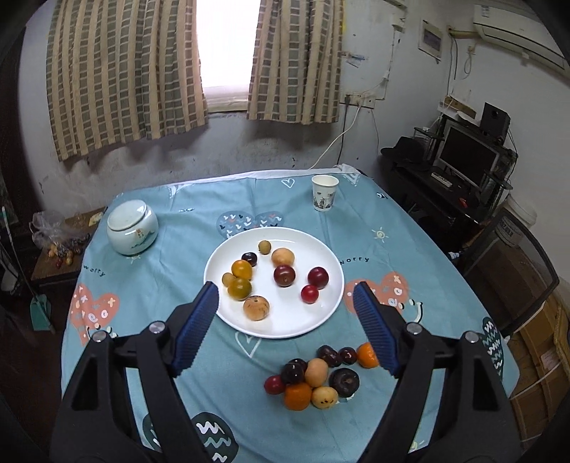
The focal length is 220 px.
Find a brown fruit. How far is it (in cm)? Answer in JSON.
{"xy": [281, 256], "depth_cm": 41.7}
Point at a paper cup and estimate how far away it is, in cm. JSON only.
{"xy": [323, 183], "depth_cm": 54.6}
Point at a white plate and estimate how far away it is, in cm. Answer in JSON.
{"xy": [291, 317], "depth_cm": 34.8}
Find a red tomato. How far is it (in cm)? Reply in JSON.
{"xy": [309, 293], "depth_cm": 35.7}
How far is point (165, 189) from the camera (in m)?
0.618
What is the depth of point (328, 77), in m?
0.844
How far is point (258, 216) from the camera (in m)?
0.552
